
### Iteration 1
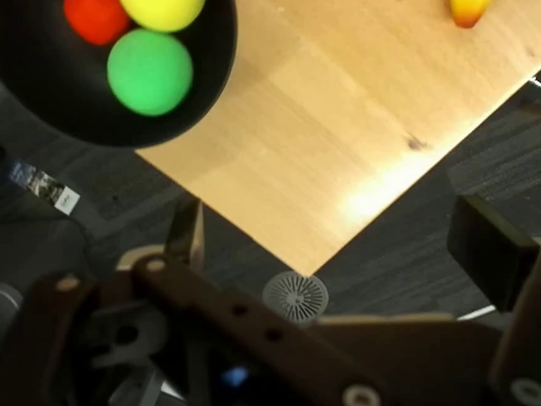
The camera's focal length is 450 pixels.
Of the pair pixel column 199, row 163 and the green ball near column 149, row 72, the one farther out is pixel column 199, row 163.
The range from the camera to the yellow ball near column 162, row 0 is 285 millimeters.
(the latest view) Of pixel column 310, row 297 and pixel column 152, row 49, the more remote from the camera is pixel column 310, row 297.

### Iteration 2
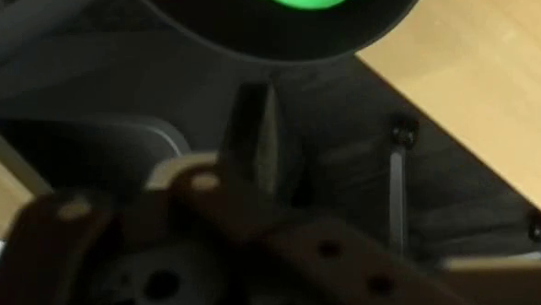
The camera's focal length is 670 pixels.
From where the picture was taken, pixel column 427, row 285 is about 84 millimeters away.
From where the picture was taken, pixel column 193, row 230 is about 114 millimeters away.

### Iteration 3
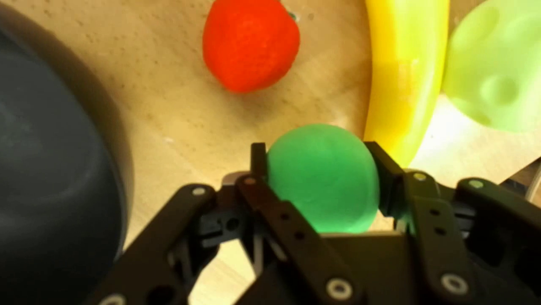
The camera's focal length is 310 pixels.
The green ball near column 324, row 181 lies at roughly 137 millimeters from the camera.
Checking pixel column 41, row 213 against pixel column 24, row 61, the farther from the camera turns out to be pixel column 41, row 213.
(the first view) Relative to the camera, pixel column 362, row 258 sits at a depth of 1376 millimeters.
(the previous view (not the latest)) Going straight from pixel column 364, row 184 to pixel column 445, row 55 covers 1223 millimeters.
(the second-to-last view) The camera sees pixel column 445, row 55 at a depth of 347 millimeters.
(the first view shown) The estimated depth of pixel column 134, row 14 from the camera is 300 millimeters.
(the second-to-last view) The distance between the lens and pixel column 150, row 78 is 1274 millimeters.
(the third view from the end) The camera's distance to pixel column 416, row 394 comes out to 80 millimeters.
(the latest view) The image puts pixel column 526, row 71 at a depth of 131 millimeters.
